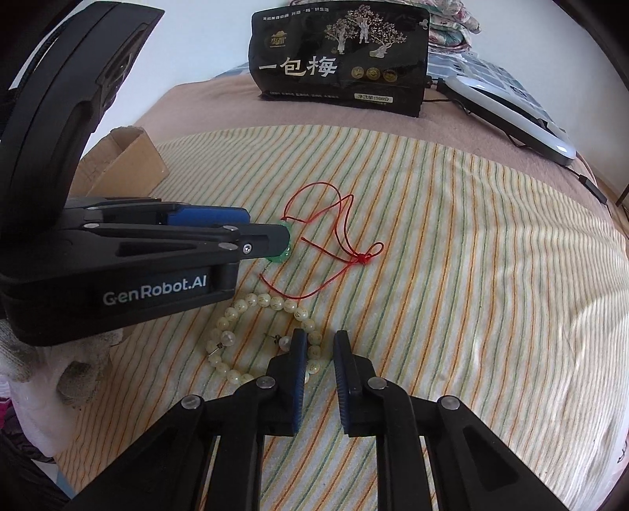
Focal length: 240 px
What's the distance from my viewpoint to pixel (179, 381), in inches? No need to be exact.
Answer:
About 5 inches.
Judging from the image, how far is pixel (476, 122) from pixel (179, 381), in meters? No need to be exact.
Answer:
About 0.41 meters.
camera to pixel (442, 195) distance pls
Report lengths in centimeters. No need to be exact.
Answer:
About 16 centimeters.
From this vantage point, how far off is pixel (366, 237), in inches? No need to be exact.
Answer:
About 6 inches.
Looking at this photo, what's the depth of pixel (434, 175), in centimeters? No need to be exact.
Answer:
About 17 centimeters.
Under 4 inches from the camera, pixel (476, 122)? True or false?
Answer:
False.
